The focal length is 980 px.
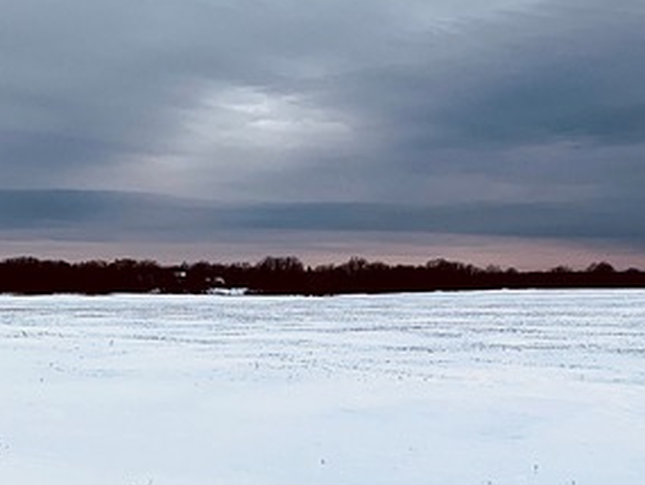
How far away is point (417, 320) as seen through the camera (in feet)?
213

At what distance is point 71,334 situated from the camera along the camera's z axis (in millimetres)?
51135

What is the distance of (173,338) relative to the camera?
48.9 metres

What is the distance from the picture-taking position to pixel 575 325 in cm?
5942

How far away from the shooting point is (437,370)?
34429mm

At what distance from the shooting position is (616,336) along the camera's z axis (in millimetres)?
49956

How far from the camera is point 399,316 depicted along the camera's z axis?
2789 inches

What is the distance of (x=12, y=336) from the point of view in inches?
1925

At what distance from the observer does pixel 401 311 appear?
77196mm
